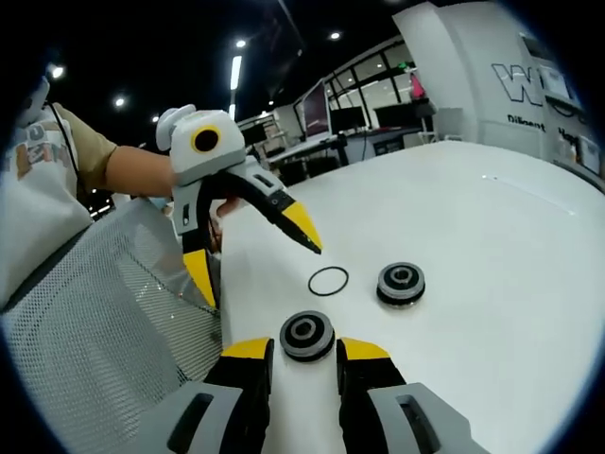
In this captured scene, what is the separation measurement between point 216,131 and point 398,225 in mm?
244

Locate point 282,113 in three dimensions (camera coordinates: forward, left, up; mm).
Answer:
(3829, 509, 2837)

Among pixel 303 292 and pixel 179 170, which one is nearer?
pixel 179 170

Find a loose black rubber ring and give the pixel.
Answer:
[328,280]

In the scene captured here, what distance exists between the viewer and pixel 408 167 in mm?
465

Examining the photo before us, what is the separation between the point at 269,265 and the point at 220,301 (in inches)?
3.19

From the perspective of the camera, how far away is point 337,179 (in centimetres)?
52.9

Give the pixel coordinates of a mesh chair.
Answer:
[114, 323]

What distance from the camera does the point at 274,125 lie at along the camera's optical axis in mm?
3822

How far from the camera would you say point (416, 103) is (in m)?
1.57

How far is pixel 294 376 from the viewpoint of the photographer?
0.12m

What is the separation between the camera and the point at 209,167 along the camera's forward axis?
6.59 inches

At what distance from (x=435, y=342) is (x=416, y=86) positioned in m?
2.57

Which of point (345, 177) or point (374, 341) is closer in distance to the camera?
point (374, 341)

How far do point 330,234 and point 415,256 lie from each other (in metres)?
0.13

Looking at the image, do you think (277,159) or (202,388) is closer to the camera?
(202,388)

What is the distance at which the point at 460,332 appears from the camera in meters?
0.10

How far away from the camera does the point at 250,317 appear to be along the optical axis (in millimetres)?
189

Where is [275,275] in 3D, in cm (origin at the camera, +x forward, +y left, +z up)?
(23.9, 3.6, -4.4)
